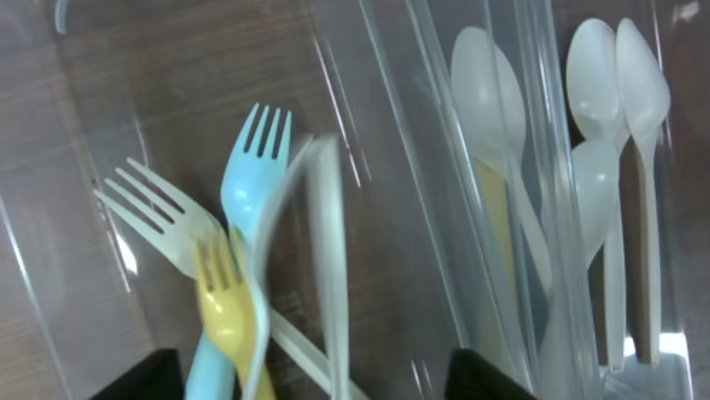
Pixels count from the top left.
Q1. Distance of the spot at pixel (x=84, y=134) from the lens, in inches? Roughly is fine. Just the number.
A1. 8

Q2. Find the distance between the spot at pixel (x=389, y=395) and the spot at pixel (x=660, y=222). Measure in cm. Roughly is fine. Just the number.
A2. 16

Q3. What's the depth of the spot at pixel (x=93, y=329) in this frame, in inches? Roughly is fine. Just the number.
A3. 8

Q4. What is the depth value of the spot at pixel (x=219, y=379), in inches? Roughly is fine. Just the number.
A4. 7

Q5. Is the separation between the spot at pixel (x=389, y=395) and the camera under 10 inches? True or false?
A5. True.

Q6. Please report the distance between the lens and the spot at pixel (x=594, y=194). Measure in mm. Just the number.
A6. 233

